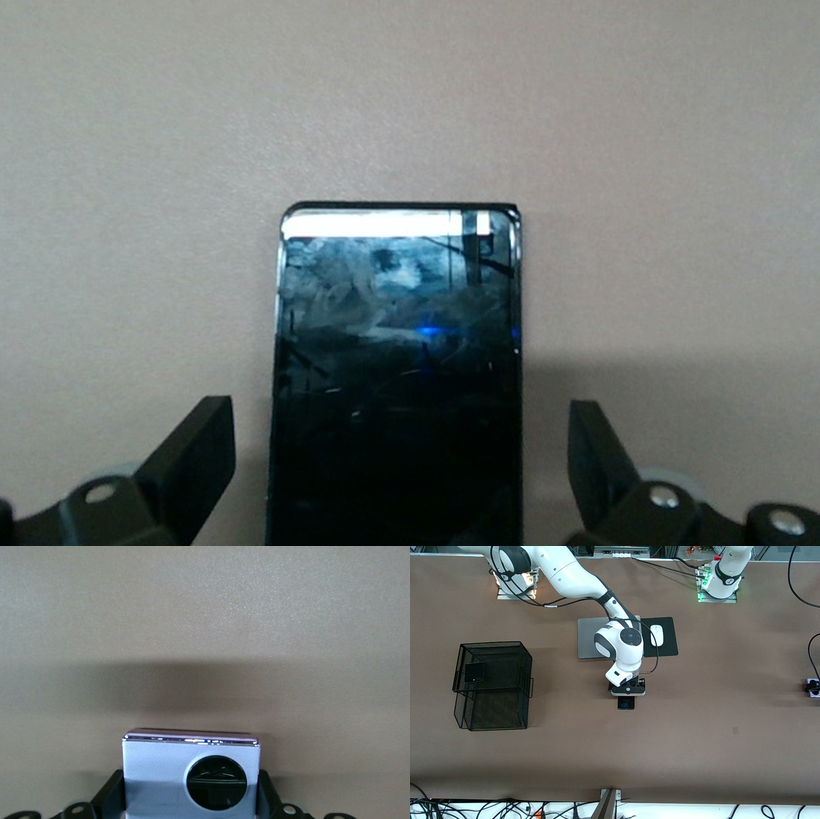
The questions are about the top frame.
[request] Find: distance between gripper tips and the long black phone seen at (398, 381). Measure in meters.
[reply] 0.012 meters
